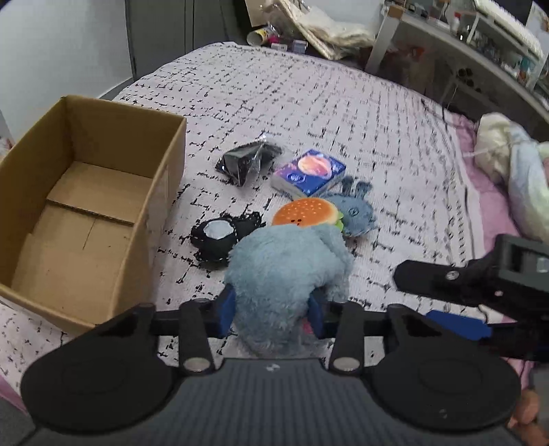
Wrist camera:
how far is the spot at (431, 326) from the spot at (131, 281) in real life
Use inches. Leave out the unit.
6.0
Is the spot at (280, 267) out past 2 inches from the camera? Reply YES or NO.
YES.
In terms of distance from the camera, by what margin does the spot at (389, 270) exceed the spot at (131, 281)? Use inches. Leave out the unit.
3.4
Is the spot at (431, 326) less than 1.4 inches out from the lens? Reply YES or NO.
NO.
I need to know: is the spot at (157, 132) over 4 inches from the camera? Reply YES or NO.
YES.
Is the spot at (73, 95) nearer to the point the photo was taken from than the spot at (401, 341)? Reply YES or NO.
NO.
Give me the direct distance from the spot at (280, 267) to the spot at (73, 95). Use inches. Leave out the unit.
10.2
